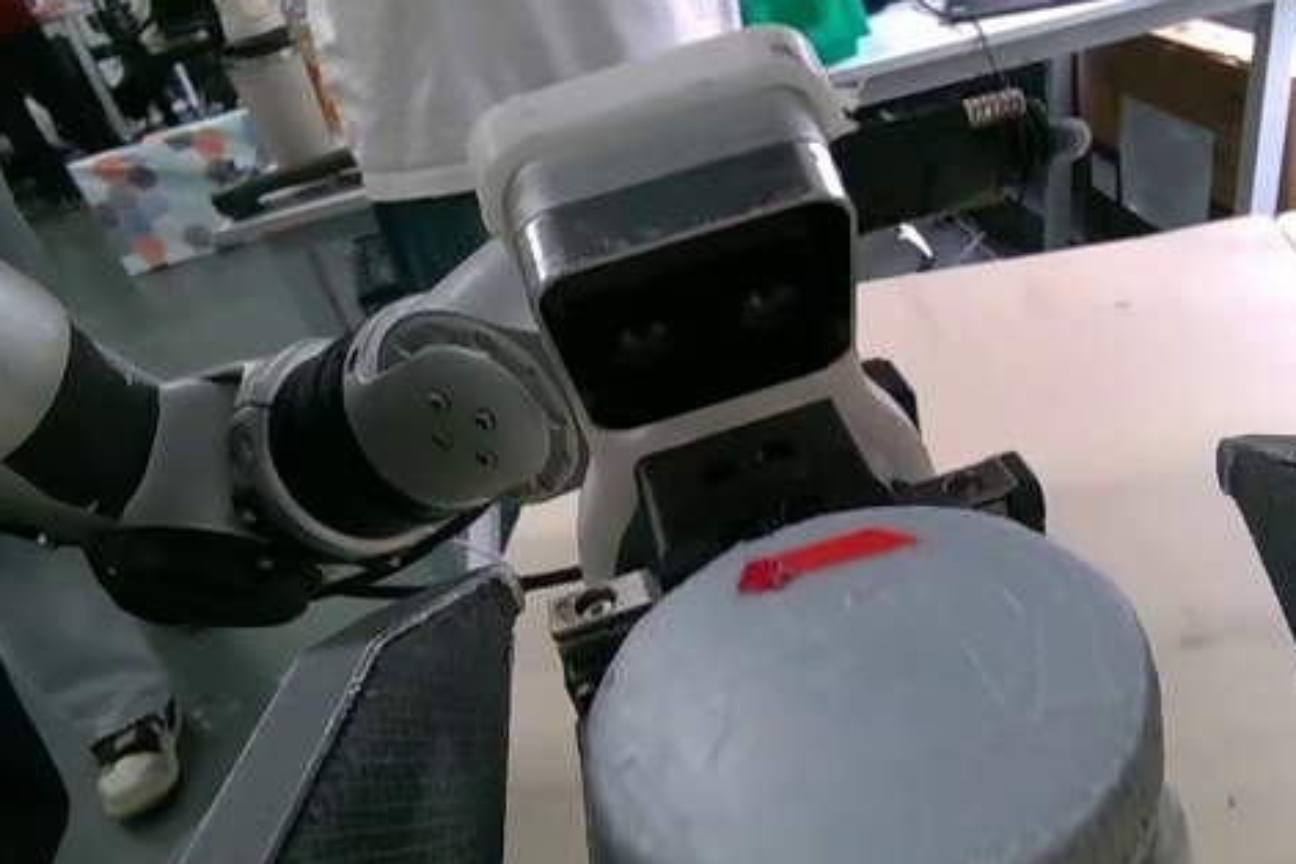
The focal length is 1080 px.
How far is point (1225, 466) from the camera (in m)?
0.097
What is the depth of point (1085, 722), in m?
0.082
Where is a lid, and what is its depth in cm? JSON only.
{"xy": [873, 755], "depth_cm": 8.0}
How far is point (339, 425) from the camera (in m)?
0.276
